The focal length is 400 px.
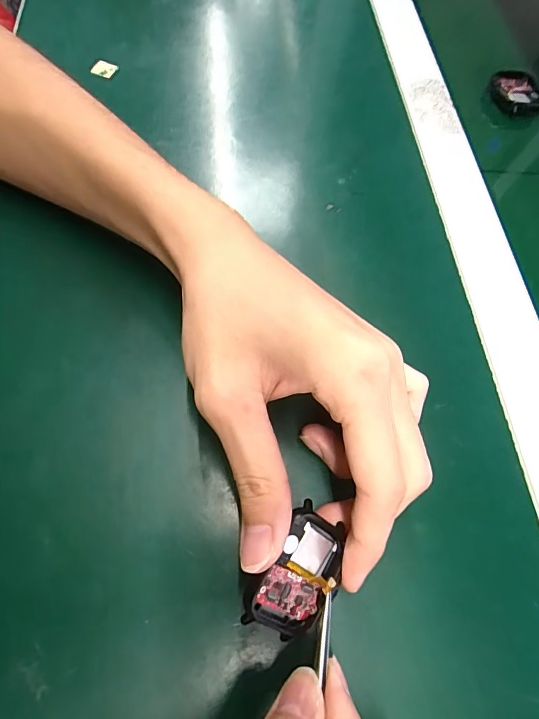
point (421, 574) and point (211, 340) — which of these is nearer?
point (211, 340)

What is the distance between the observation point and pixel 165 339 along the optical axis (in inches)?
8.26

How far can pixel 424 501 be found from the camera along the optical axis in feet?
0.616

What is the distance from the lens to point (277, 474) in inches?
5.90

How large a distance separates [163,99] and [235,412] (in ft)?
0.867

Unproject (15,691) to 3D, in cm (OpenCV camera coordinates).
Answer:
(-9.6, 12.6, 14.9)

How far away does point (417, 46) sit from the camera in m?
0.559

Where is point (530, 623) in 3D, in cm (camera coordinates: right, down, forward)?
(11.5, 11.6, 17.2)

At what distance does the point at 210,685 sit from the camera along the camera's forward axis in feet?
0.514

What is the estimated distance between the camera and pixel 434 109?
0.315 metres

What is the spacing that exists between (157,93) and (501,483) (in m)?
0.338

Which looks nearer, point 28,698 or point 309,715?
point 309,715

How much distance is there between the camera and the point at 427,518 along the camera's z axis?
186 mm

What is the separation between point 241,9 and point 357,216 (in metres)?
0.237

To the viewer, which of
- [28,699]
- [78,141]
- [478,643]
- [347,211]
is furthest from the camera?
[347,211]

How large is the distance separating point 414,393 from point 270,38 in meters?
0.318

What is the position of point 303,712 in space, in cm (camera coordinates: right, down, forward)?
(1.1, 11.6, 12.8)

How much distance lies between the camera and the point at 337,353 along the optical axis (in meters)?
0.140

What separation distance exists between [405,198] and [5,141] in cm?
23.7

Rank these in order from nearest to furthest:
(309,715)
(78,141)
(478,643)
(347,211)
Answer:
(309,715), (478,643), (78,141), (347,211)

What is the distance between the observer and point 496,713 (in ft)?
0.520

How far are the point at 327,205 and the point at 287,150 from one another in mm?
53

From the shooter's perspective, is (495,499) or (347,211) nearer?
(495,499)
